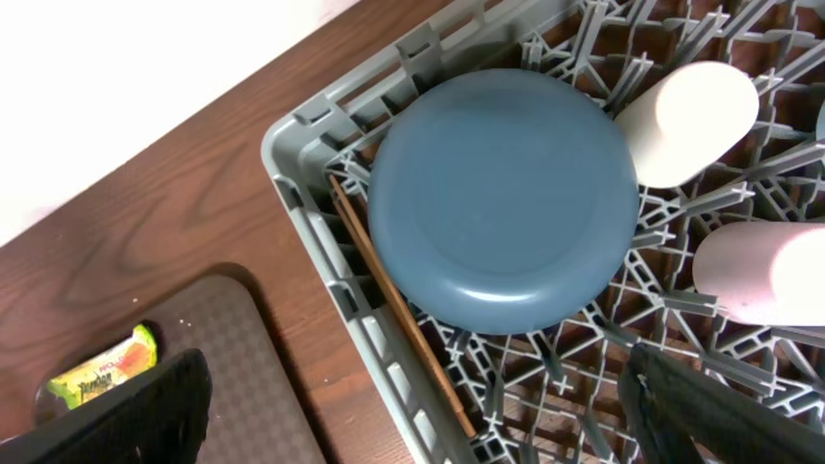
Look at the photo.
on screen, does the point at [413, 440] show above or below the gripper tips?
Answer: The point at [413, 440] appears below the gripper tips in the shot.
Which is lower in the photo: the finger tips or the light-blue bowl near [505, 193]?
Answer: In the photo, the finger tips appear lower than the light-blue bowl near [505, 193].
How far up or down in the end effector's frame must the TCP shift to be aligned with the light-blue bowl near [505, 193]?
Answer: Move the gripper 0.020 m down.
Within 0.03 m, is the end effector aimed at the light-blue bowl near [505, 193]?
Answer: no
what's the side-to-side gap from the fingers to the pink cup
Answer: 0.212 m right, approximately.
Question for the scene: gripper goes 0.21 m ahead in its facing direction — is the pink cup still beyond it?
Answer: no
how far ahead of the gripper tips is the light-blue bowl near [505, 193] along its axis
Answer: That'd be 0.185 m.
